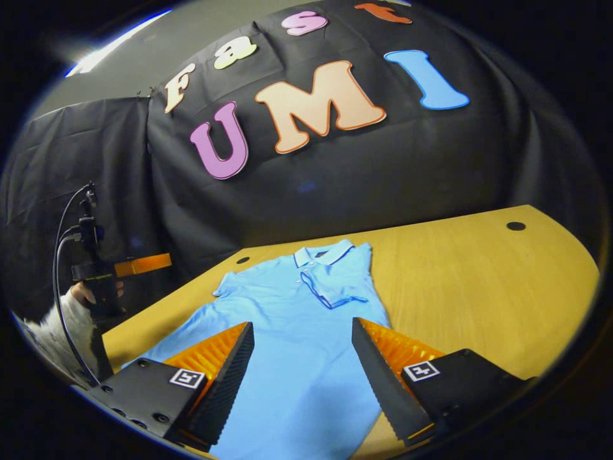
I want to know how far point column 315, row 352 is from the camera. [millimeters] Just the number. 219
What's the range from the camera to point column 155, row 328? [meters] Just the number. 0.338
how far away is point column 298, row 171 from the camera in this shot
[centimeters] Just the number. 63.5
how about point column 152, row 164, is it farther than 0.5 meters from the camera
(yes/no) yes
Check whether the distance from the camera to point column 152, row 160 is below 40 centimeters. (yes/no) no
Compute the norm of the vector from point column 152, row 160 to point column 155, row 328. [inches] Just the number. 36.3
